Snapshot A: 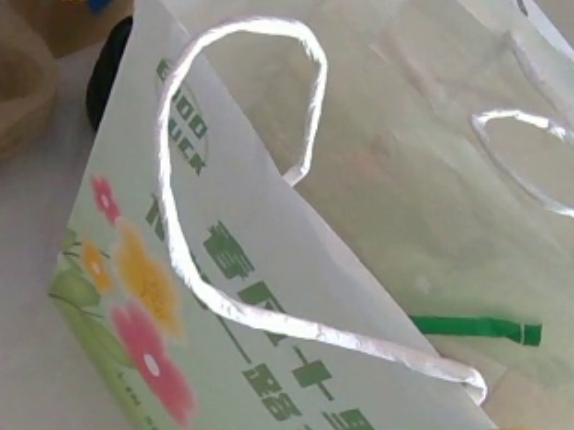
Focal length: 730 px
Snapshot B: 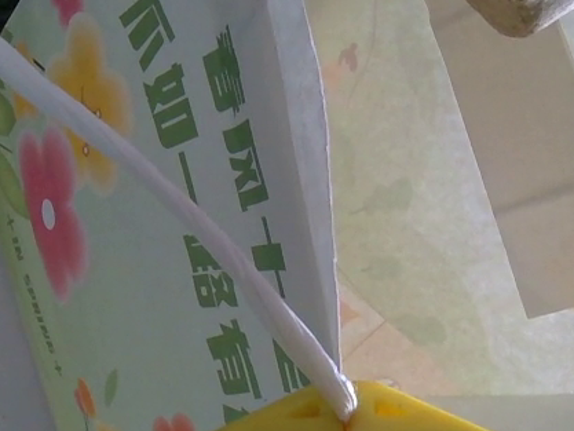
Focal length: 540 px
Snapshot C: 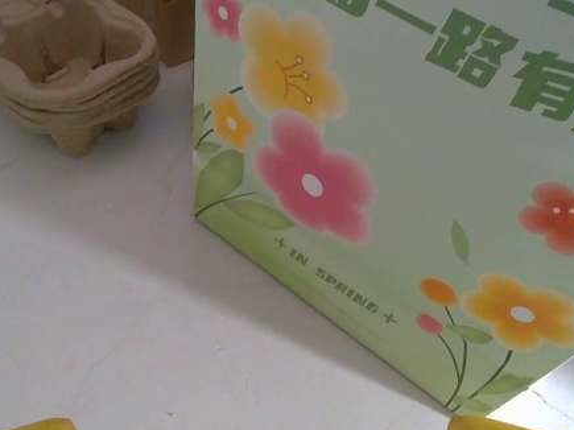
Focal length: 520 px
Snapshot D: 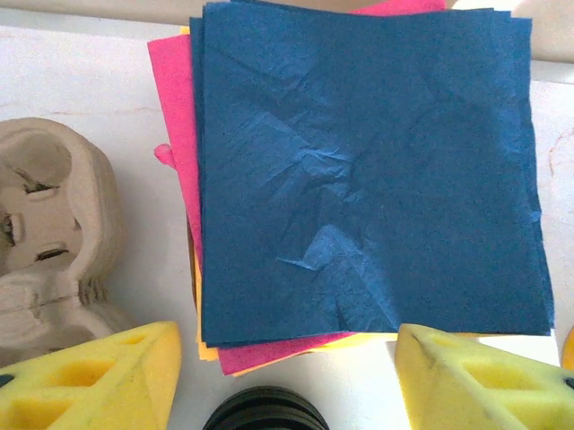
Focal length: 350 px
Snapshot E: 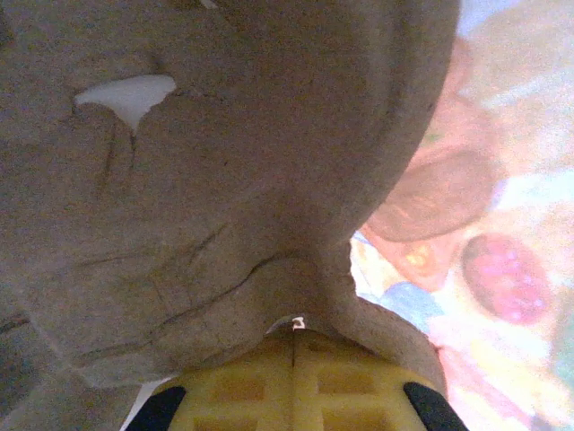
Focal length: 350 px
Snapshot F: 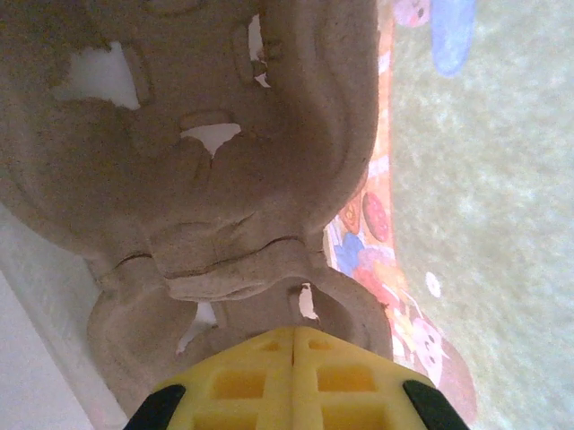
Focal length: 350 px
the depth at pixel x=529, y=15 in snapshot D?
around 27 cm
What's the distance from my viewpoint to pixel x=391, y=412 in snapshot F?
around 6 cm
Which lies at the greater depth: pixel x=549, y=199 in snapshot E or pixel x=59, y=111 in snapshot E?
pixel x=549, y=199 in snapshot E
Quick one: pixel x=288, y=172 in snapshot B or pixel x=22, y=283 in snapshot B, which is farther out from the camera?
pixel x=22, y=283 in snapshot B
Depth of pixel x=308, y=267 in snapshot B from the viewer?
around 10 cm
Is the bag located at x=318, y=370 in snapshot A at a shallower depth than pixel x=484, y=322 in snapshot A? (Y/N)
Y
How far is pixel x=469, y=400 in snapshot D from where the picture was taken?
around 6 cm
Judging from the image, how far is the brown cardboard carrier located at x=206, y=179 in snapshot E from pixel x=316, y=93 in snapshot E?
around 3 cm
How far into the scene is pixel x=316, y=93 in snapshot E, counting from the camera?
around 8 cm
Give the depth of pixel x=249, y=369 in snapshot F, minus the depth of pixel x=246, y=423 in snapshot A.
-20 cm
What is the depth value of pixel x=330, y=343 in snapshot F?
around 8 cm
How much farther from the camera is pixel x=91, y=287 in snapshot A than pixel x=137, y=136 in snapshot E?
27 cm
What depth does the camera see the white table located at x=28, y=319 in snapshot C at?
around 28 cm
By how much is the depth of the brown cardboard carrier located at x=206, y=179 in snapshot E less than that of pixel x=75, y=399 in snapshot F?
9 cm
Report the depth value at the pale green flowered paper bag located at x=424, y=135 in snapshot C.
around 19 cm
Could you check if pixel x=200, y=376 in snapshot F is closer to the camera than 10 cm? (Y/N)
Y
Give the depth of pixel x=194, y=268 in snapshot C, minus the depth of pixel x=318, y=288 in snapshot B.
22 cm
